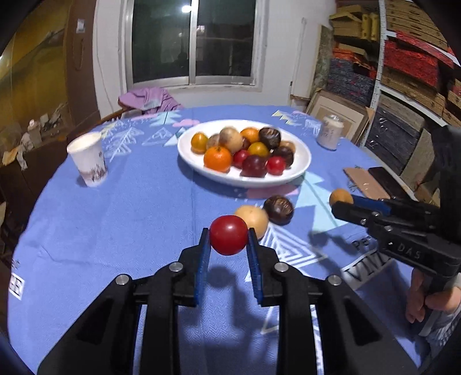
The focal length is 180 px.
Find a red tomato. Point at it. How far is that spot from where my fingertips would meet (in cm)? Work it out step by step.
Where the fingertips would meet: pixel (227, 236), depth: about 13.1 cm
Red tomato: pixel (228, 231), depth: about 10.9 cm
Ahead = object depth - fingertip depth = 10.9 - 13.1 = -2.2 cm
Right of the fingertips: about 0.0 cm
Down from the fingertips: about -0.9 cm
Distance = sqrt(ahead^2 + right^2 + down^2) = sqrt((-2.2)^2 + 0.0^2 + (-0.9)^2) = 2.4 cm
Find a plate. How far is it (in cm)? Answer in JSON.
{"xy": [303, 156], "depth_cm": 32.4}
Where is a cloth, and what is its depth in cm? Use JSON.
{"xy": [147, 99], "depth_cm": 93.6}
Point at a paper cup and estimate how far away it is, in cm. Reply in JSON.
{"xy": [85, 148], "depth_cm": 21.5}
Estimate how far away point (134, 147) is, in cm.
37.6
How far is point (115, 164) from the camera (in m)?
0.318
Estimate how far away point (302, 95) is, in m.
1.408
